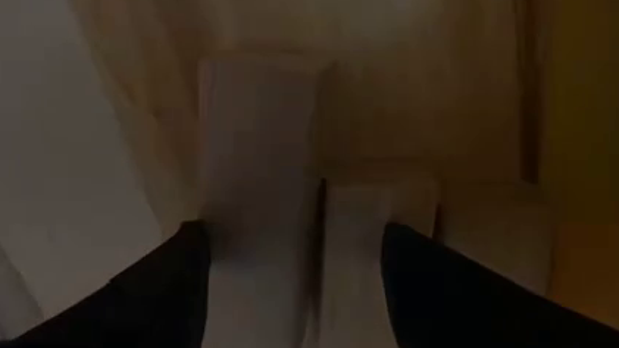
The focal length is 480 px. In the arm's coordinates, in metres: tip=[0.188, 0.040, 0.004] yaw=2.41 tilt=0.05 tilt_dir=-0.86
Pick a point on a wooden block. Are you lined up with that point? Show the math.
Wooden block: at (259, 175)
Spot straight below the gripper: (303, 247)
Gap right in the image: about -0.010 m
Gap up in the image: about 0.019 m
Image right, in the arm's axes = (cos(yaw), sin(yaw)) = (cos(2.41), sin(2.41)) = (-0.744, 0.668)
Image up, in the arm's axes = (-sin(yaw), cos(yaw)) = (-0.668, -0.744)
Move = gap right * image right + gap up * image up = -0.010 * (-0.744, 0.668) + 0.019 * (-0.668, -0.744) = (-0.005, -0.021) m
Target = tip + move = (0.188, 0.040) + (-0.005, -0.021) = (0.183, 0.019) m
Length of the move = sqrt((-0.005)^2 + (-0.021)^2) = 0.022 m
Lined up (within 0.02 m)? 0.022 >= 0.02, so no
